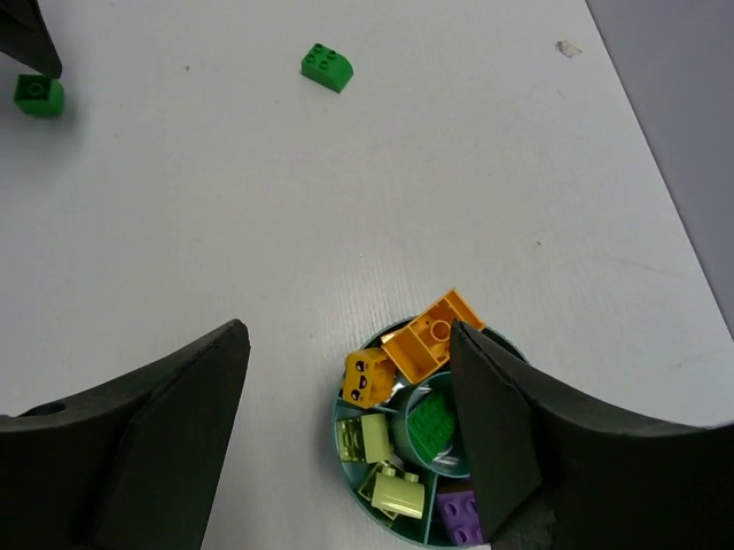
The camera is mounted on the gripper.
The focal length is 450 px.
Query: What's the z-distance of the green brick at (327,68) from the camera? Reply in plain English.
Result: Its depth is about 46.7 cm.
Query: How about the green brick at (327,68), does it exceed 2 cm across? True or false?
Result: true
